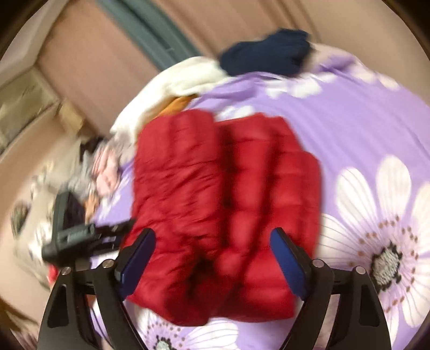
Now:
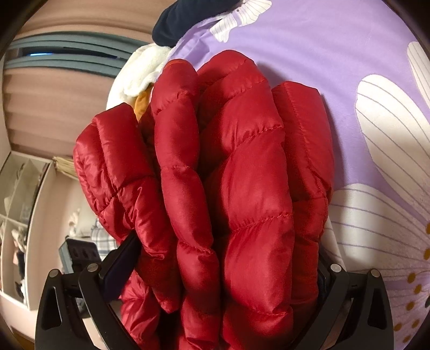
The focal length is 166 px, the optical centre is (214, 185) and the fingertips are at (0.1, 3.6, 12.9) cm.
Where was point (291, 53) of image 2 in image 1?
[317, 137]
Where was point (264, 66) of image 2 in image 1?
[297, 137]
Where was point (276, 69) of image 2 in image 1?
[304, 143]
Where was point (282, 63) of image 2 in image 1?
[308, 140]
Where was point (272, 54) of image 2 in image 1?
[305, 131]
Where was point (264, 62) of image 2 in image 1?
[298, 134]
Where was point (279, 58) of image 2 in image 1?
[308, 137]
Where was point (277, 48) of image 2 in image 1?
[310, 129]
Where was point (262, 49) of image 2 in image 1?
[300, 124]
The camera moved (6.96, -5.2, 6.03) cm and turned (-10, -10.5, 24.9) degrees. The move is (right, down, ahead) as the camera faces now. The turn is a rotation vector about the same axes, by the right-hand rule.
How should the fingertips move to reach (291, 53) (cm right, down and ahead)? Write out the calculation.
In image 1: (317, 137)
Lens distortion: noticeable, but triangulation still works here
Without the rotation = (317, 137) rotated by (10, 10.5, -24.9) degrees = (332, 37)
Shift in x = 332 − 291 = 41 px
Pixels from centre = 332 − 214 = 118 px
Depth = (focal length × move right − pixels from centre × move ahead) ÷ shift = (166 × 6.96 − 118 × 6.03) ÷ 41 = (1155.36 − 711.54) ÷ 41 = 443.82 ÷ 41 = 10.8 cm
Right of the camera ≈ 7.3 cm
Down from the camera ≈ -12.5 cm
Offset = (right, down, depth) − fingertips = (7.3, -12.5, 10.8) − (0.1, 3.6, 12.9) = (7.2, -16.1, -2.1) cm
Would the fingertips close on that exact spot? no
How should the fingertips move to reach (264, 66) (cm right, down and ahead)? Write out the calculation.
In image 1: (297, 137)
Lens distortion: noticeable, but triangulation still works here
Without the rotation = (297, 137) rotated by (10, 10.5, -24.9) degrees = (306, 51)
Shift in x = 306 − 264 = 42 px
Pixels from centre = 306 − 214 = 92 px
Depth = (focal length × move right − pixels from centre × move ahead) ÷ shift = (166 × 6.96 − 92 × 6.03) ÷ 42 = (1155.36 − 554.76) ÷ 42 = 600.6 ÷ 42 = 14.3 cm
Right of the camera ≈ 5.5 cm
Down from the camera ≈ -13.1 cm
Offset = (right, down, depth) − fingertips = (5.5, -13.1, 14.3) − (0.1, 3.6, 12.9) = (5.4, -16.7, 1.4) cm
Would the fingertips close on that exact spot? no
